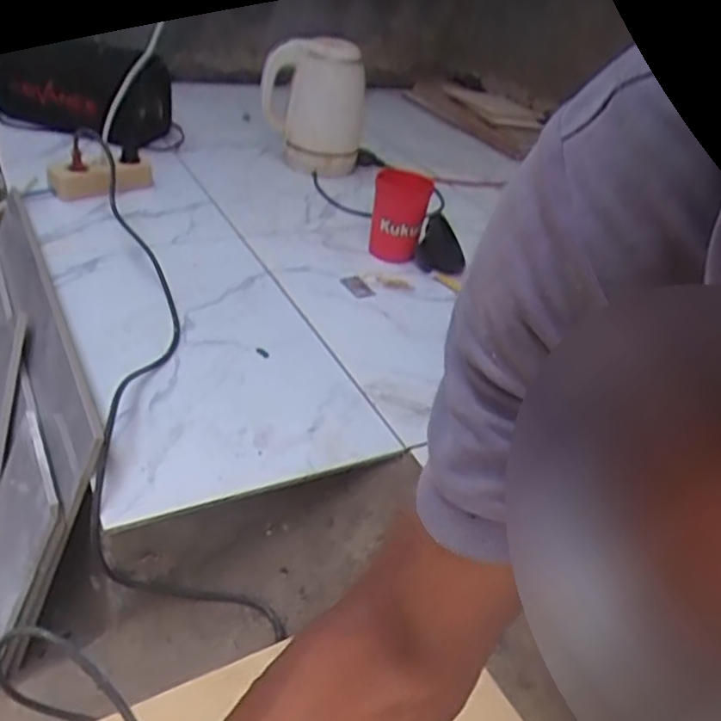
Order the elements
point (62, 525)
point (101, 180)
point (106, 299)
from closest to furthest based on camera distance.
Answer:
1. point (62, 525)
2. point (106, 299)
3. point (101, 180)

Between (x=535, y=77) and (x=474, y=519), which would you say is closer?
(x=474, y=519)

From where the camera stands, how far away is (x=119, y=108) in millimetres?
1122

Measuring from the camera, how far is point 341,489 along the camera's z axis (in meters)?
0.707

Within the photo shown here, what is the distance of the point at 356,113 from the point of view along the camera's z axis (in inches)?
52.19

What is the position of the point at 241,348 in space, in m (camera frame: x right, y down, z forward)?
(-0.143, -0.014, 0.818)

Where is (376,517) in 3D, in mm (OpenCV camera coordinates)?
(16, 160, 694)

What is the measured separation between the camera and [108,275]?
924 millimetres

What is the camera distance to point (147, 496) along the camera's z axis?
2.004 ft

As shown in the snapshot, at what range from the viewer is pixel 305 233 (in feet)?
3.725

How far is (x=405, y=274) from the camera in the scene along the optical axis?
1063 mm

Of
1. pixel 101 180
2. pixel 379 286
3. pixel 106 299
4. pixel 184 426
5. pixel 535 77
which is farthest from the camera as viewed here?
pixel 535 77

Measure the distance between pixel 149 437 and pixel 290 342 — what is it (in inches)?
9.11

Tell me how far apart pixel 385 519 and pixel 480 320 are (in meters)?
0.469

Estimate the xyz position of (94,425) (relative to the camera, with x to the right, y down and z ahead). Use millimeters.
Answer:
(-271, 66, 691)

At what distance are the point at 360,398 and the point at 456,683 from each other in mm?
471

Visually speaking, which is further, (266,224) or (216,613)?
(266,224)

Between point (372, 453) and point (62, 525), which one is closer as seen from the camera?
point (62, 525)

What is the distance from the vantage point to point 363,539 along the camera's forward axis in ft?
2.239

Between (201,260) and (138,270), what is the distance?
101 mm

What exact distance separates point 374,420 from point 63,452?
32.2 centimetres

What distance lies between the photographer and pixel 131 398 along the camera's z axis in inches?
27.71

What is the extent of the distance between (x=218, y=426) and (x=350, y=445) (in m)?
0.139
